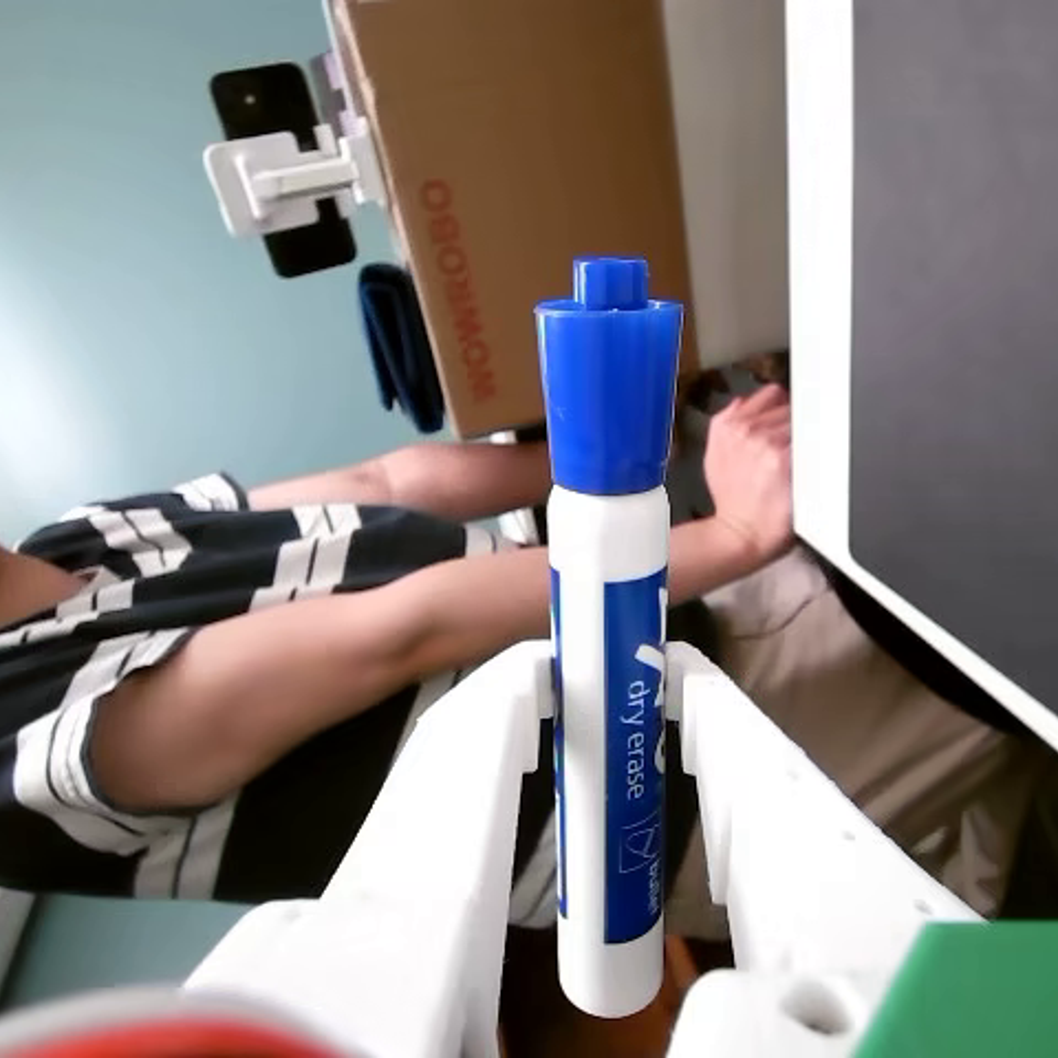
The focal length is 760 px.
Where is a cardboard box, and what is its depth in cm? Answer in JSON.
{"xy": [516, 111], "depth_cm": 68.7}
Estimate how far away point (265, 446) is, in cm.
259.3
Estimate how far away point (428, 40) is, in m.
0.653
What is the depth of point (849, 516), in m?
0.487
